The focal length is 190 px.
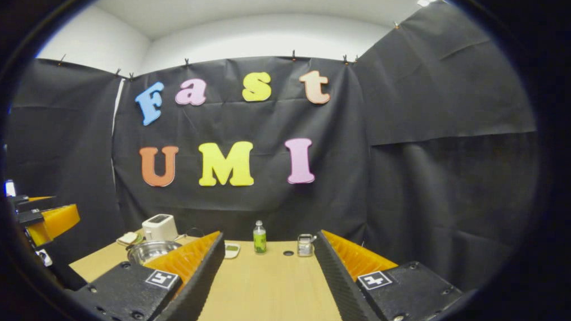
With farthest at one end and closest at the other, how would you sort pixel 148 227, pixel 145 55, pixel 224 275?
pixel 145 55, pixel 148 227, pixel 224 275

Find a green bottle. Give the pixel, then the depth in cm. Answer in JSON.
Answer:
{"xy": [259, 238], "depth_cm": 78.3}

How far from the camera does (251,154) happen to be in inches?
44.10

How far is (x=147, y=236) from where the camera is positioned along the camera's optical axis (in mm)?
663

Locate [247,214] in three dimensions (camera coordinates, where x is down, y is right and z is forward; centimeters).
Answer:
(38.2, -23.4, 105.7)

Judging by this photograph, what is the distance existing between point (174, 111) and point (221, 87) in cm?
40.1

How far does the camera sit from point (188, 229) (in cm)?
100.4

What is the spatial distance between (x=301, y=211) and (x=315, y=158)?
0.386m

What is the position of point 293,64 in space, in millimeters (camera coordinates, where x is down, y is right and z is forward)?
(-855, 83, 1230)

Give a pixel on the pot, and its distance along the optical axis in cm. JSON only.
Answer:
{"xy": [149, 250], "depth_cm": 55.4}

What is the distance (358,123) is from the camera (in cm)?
114.1

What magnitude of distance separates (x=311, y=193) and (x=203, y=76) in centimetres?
125.2

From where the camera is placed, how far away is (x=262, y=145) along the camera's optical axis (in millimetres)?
1134

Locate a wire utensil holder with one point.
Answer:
[305, 245]

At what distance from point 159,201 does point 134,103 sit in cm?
94.8

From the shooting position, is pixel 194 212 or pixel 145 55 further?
pixel 145 55

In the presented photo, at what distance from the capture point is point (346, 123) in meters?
1.147

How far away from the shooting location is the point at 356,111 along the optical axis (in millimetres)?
1152

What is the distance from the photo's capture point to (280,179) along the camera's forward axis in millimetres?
1095

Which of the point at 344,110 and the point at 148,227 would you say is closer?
the point at 148,227
